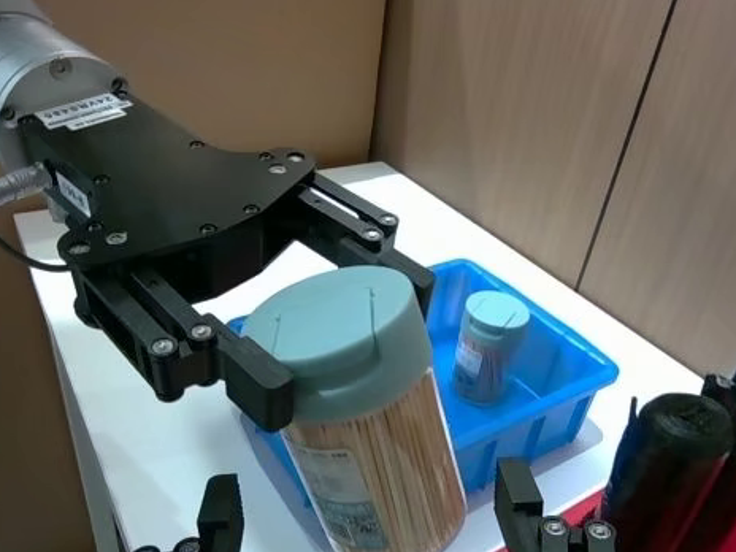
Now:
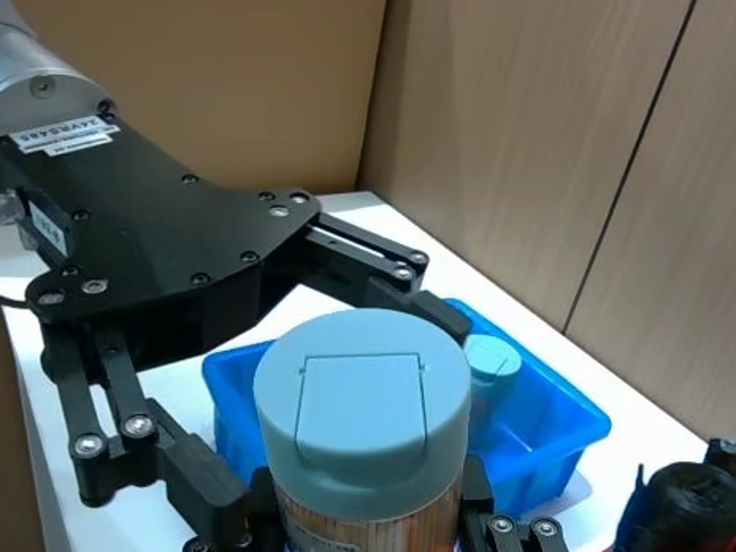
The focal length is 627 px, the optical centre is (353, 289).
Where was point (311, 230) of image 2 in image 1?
[304, 189]
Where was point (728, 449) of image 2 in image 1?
[723, 384]
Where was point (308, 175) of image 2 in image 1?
[320, 148]
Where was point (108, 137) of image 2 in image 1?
[122, 111]
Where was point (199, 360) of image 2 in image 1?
hidden
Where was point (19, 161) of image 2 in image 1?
[45, 136]
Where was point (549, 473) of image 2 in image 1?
[560, 420]
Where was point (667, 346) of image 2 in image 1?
[676, 297]
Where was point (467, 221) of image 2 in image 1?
[478, 185]
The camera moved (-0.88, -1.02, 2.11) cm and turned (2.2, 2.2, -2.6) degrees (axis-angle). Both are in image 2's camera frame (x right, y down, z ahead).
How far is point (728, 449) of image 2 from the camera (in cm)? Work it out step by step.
Same point in image 1: (723, 384)
Lens distortion: small
With the camera's turn undone = (723, 384) rotated by (-2.2, -2.2, 2.6) degrees = (689, 422)
Parallax in x = 689 − 728 = -39 px
Pixels from centre = 689 − 353 = 336 px
Depth = (focal length × move right − pixels from centre × move ahead) / parallax = (627 × (-0.88) − 336 × 2.11) / (-39) = (-551.76 − 708.96) / (-39) = -1260.72 / (-39) = 32.3 cm
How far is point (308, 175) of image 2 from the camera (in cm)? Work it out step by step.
Same point in image 1: (320, 148)
Lens distortion: small
With the camera's turn undone = (320, 148) rotated by (-2.2, -2.2, 2.6) degrees = (302, 171)
Parallax in x = 302 − 308 = -6 px, too small to triangulate
Estimated depth ≈ 87.1 cm
